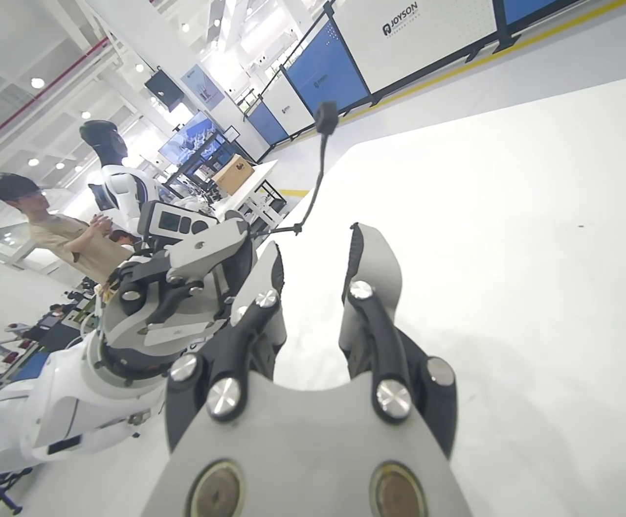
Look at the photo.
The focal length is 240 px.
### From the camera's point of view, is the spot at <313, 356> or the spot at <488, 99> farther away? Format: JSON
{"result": "spot at <488, 99>"}

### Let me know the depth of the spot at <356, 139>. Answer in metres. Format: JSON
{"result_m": 2.37}

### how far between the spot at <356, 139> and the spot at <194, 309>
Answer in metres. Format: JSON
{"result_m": 2.57}

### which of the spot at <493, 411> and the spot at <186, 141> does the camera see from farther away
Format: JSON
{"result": "spot at <186, 141>"}

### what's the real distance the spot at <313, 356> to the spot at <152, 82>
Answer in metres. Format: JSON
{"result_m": 5.83}

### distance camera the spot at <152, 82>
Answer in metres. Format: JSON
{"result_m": 4.05}

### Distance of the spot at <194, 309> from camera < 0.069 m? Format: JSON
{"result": false}

